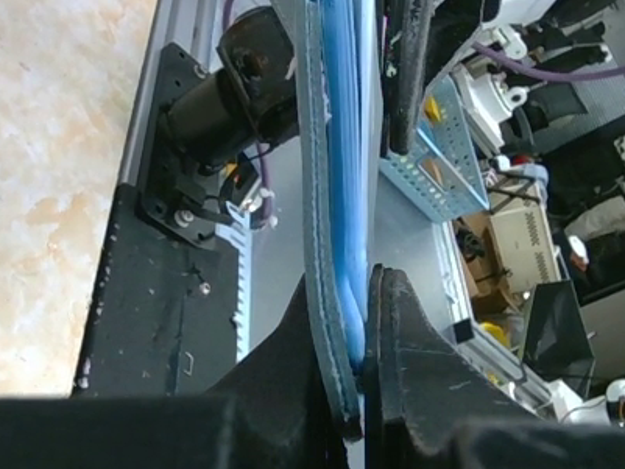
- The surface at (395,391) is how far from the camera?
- 8.2 centimeters
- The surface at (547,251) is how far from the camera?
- 305.2 centimeters
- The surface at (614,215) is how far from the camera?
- 408.4 centimeters
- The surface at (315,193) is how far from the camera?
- 9.1 centimeters
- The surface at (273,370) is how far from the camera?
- 9.2 centimeters
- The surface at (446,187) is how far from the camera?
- 89.7 centimeters
